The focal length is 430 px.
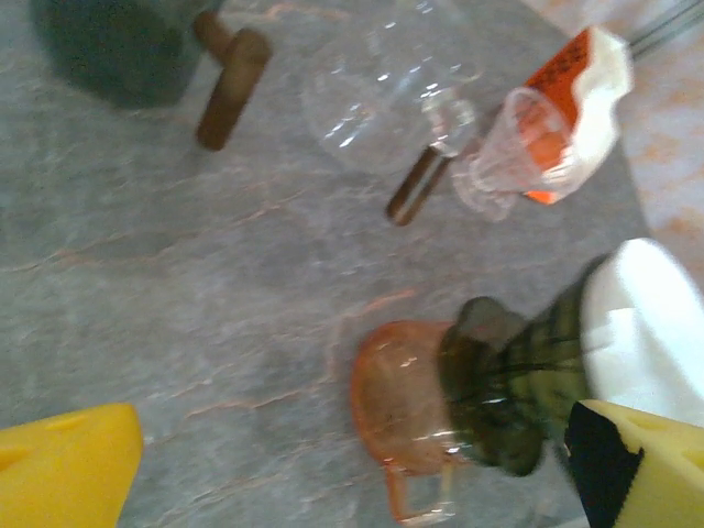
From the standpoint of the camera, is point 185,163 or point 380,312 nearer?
point 185,163

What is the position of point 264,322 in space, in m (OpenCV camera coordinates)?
(-0.051, 0.036, 0.271)

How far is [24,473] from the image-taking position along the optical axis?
0.06 meters

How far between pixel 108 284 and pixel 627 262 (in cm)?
24.4

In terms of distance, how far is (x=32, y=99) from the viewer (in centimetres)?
23.4

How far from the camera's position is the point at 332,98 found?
367mm

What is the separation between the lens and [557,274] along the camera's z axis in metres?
0.48

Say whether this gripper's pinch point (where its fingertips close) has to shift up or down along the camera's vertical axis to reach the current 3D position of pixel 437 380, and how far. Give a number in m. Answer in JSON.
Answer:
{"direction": "down", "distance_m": 0.025}

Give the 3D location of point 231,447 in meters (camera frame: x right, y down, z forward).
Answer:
(-0.063, 0.100, 0.238)

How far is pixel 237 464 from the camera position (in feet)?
0.78

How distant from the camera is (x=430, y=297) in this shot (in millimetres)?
360

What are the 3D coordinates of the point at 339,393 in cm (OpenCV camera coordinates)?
(-0.5, 8.5, 28.5)

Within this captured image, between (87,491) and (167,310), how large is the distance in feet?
0.56

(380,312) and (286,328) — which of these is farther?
(380,312)

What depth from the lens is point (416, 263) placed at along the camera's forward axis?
1.191 feet

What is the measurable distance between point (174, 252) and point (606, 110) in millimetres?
439

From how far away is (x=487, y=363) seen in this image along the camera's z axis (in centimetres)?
22.9

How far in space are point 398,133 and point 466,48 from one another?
0.706 ft

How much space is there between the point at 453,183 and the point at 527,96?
0.330 ft

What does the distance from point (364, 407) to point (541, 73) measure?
421 mm

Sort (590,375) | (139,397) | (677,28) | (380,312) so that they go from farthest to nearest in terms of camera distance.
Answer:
(677,28)
(380,312)
(139,397)
(590,375)

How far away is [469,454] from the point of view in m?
0.21

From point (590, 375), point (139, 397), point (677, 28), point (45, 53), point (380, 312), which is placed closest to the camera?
point (590, 375)

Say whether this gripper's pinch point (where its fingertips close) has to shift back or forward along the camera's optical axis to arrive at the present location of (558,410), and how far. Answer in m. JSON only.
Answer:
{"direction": "forward", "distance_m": 0.081}

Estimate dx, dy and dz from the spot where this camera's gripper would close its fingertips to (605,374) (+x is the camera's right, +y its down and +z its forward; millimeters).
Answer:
(93, 5, 63)

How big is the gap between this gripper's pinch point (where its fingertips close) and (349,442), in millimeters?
201

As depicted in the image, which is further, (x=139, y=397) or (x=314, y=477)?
(x=314, y=477)
